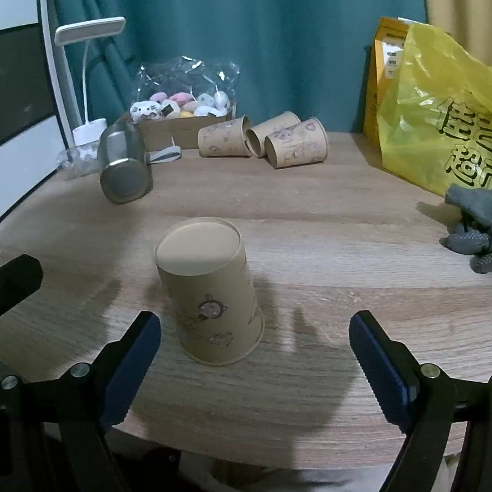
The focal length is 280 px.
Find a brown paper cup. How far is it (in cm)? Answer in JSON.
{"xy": [209, 289], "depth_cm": 14.7}
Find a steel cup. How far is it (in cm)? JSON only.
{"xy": [123, 164], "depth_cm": 33.2}
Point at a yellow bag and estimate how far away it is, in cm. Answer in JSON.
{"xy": [471, 122], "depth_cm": 28.2}
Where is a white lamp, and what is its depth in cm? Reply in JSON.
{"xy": [91, 132], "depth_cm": 53.4}
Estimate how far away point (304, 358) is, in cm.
18.2
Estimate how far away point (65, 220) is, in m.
0.346
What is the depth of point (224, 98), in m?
0.507
